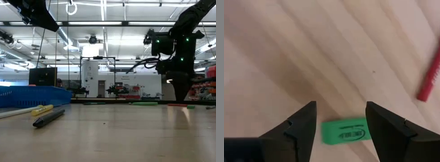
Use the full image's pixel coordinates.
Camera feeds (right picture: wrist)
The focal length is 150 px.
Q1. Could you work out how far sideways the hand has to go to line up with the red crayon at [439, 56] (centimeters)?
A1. right 9.1

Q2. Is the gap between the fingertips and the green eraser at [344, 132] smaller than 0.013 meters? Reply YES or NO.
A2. NO

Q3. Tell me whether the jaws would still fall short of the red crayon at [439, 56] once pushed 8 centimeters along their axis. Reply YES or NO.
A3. NO

